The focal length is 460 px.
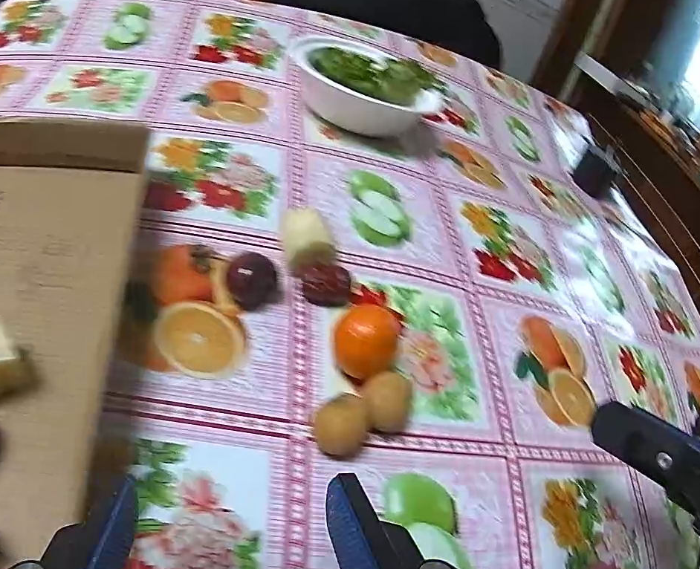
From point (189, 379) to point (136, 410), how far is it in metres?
0.029

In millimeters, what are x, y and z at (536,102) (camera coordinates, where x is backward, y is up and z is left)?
(-642, 290, -304)

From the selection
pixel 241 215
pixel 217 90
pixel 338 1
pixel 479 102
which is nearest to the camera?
pixel 241 215

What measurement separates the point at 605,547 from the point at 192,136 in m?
0.405

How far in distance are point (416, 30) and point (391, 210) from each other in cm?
136.2

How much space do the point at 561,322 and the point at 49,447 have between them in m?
0.347

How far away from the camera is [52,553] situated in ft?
0.205

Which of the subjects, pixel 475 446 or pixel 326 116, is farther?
pixel 326 116

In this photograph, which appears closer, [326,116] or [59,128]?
[59,128]

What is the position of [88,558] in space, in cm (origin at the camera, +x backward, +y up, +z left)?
(-6.3, -5.0, 4.7)

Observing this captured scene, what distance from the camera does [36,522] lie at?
0.124 m

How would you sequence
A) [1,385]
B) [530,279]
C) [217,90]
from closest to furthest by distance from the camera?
[1,385]
[530,279]
[217,90]

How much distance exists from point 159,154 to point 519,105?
52.4 centimetres

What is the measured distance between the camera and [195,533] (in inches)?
5.95

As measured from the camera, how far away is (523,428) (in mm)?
251

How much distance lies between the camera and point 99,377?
5.64 inches

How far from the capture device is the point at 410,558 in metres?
0.078

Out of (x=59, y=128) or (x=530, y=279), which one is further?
(x=530, y=279)

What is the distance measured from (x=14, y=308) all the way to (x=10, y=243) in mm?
51

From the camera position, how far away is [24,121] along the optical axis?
23.6cm

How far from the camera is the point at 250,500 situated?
16.9cm

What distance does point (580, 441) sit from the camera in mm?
262

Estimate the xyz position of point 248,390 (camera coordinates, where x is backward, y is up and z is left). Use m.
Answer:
(-0.205, -0.049, 0.047)
